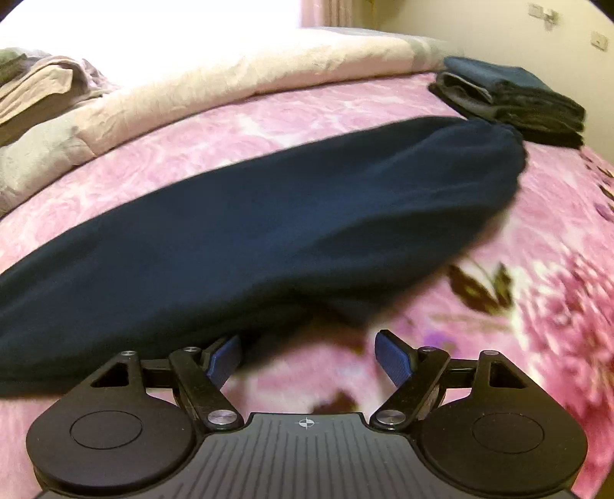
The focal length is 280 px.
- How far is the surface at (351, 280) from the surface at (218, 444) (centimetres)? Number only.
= 11.1
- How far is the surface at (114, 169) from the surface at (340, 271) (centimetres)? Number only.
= 43.2
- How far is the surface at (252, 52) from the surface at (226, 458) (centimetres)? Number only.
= 66.0
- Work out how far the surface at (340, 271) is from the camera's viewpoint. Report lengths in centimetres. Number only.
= 14.6
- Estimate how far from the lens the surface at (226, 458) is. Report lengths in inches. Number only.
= 1.8
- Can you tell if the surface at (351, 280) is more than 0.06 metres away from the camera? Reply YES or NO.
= YES
